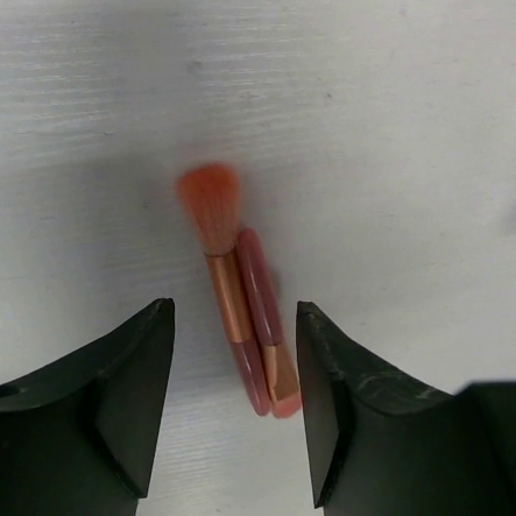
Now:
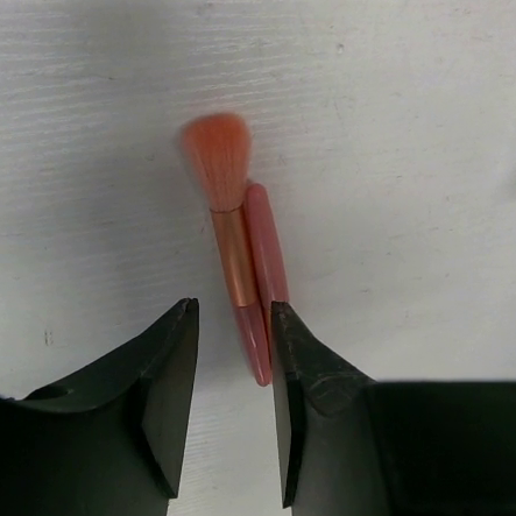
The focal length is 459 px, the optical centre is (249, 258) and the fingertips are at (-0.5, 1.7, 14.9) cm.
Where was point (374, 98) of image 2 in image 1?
[364, 143]
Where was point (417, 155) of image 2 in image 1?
[410, 194]
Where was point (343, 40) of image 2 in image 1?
[330, 90]
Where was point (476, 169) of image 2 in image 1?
[471, 206]
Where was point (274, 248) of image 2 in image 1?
[267, 288]
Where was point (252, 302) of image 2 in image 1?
[247, 338]
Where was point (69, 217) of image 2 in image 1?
[68, 260]
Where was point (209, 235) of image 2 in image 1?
[204, 276]
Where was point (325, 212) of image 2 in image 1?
[318, 251]
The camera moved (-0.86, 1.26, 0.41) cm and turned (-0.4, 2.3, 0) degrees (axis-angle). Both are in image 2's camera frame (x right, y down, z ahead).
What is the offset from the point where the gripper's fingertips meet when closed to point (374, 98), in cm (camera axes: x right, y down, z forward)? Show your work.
Match in image 1: (364, 143)
Lens distortion: small
Without the rotation = (364, 143) rotated by (0.4, -2.3, 0) degrees = (345, 141)
Shift in y = 141 − 98 = 43 px
Pixels from centre = 141 − 258 = -117 px
Depth = (focal length × move down − pixels from centre × move ahead) / shift = (459 × 1.26 − (-117) × 0.41) / 43 = (578.34 − (-47.97)) / 43 = 626.31 / 43 = 14.6 cm
Right of the camera = (x − centre x) × depth / focal length = (374 − 249) × 14.6 / 459 = 4.0 cm
Down from the camera = (y − centre y) × depth / focal length = (98 − 258) × 14.6 / 459 = -5.1 cm
From the fingertips = (right, down, depth) − fingertips = (4.0, -5.1, 14.6) − (-0.5, 1.7, 14.9) = (4.5, -6.8, -0.3) cm
If I closed now, would that point be between the fingertips? no
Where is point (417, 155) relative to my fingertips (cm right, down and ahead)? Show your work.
Match in image 1: (410, 194)
Lens distortion: small
Without the rotation = (410, 194) rotated by (0.4, -2.3, 0) degrees = (390, 192)
Shift in y = 192 − 155 = 37 px
Pixels from centre = 192 − 258 = -66 px
Depth = (focal length × move down − pixels from centre × move ahead) / shift = (459 × 1.26 − (-66) × 0.41) / 37 = (578.34 − (-27.06)) / 37 = 605.4 / 37 = 16.4 cm
Right of the camera = (x − centre x) × depth / focal length = (417 − 249) × 16.4 / 459 = 6.0 cm
Down from the camera = (y − centre y) × depth / focal length = (155 − 258) × 16.4 / 459 = -3.7 cm
From the fingertips = (right, down, depth) − fingertips = (6.0, -3.7, 16.4) − (-0.5, 1.7, 14.9) = (6.5, -5.4, 1.5) cm
If I closed now, would that point be between the fingertips? no
